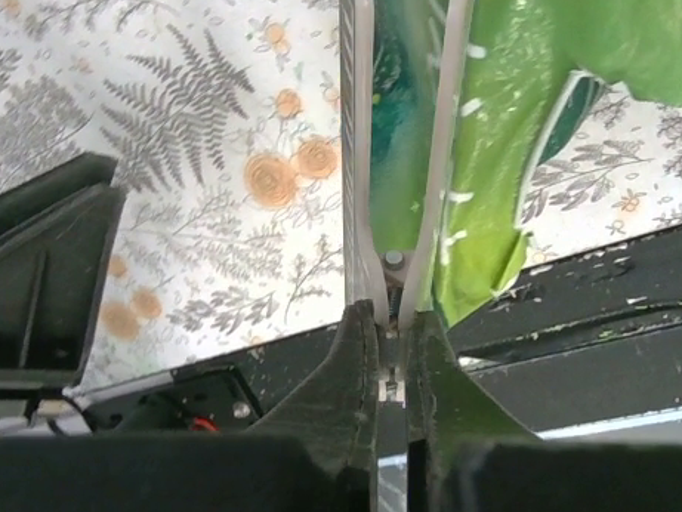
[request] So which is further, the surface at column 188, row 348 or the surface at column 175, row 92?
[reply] surface at column 188, row 348
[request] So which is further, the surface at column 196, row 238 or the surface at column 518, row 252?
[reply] surface at column 196, row 238
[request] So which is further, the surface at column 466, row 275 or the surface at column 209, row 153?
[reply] surface at column 209, row 153
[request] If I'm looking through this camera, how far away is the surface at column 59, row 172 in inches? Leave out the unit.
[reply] 10.7
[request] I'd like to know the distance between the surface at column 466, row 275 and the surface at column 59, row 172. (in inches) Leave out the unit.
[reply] 6.7
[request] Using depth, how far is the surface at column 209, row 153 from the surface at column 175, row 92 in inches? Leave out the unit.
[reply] 1.8
